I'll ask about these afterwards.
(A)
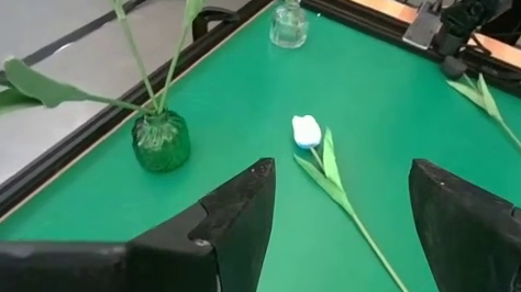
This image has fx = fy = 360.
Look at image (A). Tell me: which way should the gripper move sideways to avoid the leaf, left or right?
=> right
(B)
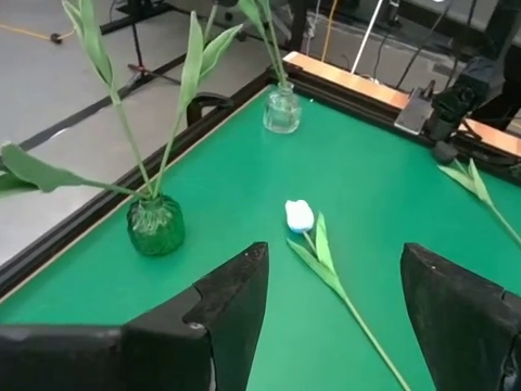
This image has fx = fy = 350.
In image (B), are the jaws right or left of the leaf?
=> right
